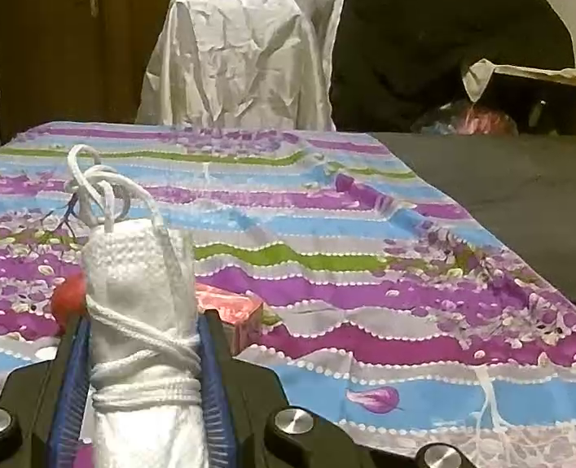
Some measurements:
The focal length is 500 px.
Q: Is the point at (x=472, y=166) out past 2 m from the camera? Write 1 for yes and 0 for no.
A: 0
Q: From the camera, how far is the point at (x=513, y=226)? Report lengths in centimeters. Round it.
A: Roughly 82 cm.
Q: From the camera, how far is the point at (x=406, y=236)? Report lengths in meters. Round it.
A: Somewhere near 0.75 m.
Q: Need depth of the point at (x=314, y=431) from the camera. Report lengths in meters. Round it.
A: 0.08 m.
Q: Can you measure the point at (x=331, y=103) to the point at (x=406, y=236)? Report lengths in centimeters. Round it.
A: Best guess: 114 cm.
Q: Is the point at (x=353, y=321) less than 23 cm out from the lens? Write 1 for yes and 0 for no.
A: 0
